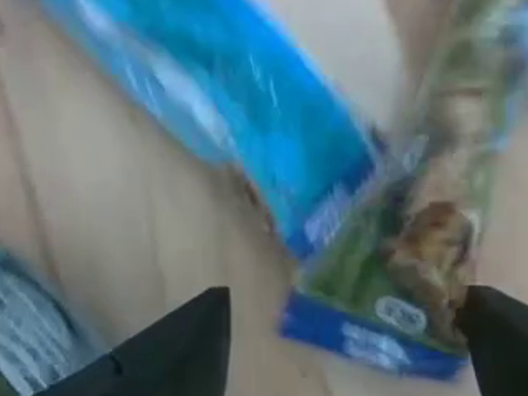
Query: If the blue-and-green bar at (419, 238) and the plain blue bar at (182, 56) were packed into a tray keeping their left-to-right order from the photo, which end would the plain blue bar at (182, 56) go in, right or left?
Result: left
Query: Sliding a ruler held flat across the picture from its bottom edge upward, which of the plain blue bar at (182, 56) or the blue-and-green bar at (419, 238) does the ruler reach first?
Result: the blue-and-green bar
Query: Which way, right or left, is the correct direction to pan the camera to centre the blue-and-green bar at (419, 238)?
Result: right
